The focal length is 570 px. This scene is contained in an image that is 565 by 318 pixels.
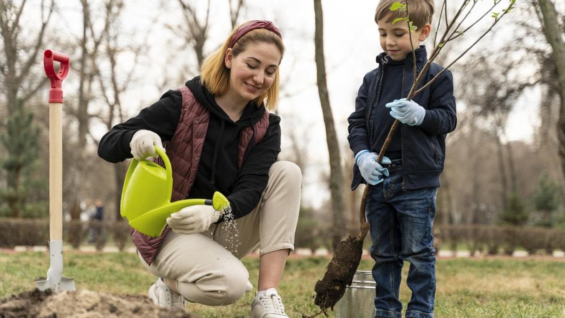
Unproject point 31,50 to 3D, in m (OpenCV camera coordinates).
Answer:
(-6.56, -2.83, 14.94)

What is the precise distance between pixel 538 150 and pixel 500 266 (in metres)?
11.5

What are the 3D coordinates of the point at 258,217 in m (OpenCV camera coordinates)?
(-0.12, 0.29, 2.81)

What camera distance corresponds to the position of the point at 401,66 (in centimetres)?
295

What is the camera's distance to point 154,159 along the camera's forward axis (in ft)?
8.55

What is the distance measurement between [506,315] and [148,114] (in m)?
2.07

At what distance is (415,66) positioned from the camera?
8.71 feet

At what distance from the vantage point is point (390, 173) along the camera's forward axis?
2.81 metres

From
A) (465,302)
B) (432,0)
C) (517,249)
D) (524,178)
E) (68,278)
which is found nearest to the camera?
(68,278)

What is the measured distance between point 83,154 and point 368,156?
51.2 feet

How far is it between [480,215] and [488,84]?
29.8 metres

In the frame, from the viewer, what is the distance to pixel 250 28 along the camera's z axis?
8.72ft

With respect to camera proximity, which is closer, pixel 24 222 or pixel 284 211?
pixel 284 211

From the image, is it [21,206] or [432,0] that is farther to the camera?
[21,206]

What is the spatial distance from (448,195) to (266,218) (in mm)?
19991

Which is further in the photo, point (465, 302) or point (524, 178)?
point (524, 178)

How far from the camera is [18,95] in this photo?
53.0ft

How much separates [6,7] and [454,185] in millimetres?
27202

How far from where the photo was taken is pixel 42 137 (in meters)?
21.2

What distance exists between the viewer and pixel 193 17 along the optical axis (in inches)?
501

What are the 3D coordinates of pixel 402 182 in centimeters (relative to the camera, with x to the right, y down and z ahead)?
(57, 11, 272)

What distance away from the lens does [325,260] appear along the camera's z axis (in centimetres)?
747

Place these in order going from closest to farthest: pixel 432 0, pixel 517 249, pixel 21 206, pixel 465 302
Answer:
1. pixel 432 0
2. pixel 465 302
3. pixel 21 206
4. pixel 517 249
